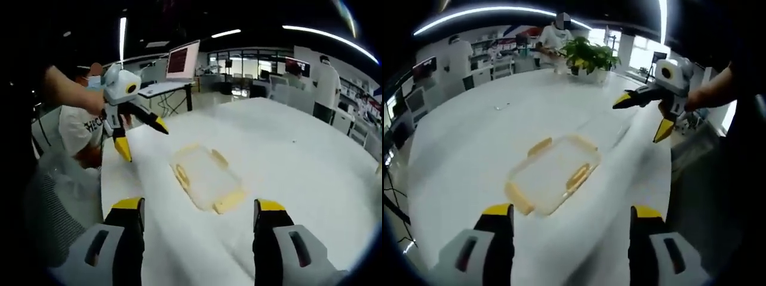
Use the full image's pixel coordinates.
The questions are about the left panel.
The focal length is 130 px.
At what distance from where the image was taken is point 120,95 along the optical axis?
0.210 metres

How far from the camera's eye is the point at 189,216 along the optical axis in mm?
196

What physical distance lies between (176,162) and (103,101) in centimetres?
23.6

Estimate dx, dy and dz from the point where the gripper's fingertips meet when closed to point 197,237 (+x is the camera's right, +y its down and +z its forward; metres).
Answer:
(-0.007, 0.092, 0.034)

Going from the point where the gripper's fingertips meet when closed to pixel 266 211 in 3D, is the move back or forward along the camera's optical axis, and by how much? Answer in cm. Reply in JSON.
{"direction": "back", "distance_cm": 5.3}

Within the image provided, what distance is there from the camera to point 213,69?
15.627 feet

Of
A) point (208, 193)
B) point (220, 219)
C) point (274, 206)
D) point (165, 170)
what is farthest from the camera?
point (165, 170)

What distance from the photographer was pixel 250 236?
149 mm

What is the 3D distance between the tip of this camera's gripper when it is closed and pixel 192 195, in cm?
11.6

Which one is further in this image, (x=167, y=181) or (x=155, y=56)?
(x=155, y=56)

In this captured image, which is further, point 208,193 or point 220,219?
point 208,193

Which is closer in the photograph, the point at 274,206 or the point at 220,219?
the point at 274,206

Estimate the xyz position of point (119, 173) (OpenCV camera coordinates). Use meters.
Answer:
(-0.205, 0.078, 0.292)

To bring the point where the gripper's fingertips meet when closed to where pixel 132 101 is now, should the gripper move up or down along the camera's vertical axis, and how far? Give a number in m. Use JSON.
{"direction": "up", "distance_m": 0.159}

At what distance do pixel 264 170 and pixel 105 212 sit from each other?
1.235ft

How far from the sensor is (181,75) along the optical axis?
0.645m

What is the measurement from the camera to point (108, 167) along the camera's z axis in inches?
12.34

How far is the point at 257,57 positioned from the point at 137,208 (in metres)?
5.941

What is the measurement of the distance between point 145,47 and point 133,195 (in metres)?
6.152

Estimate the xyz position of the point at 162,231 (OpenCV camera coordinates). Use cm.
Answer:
(-5.5, 14.6, 17.1)

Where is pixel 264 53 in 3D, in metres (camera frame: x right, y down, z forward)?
(2.839, -3.775, 3.640)

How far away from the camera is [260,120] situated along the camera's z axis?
1.723 feet

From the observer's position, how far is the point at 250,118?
54.3 centimetres

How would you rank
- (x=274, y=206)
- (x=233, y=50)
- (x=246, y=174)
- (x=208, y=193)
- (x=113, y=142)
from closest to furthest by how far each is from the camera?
1. (x=274, y=206)
2. (x=208, y=193)
3. (x=246, y=174)
4. (x=113, y=142)
5. (x=233, y=50)

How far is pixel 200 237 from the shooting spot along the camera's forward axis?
0.529 ft

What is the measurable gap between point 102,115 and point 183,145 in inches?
9.71

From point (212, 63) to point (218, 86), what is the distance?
1566 mm
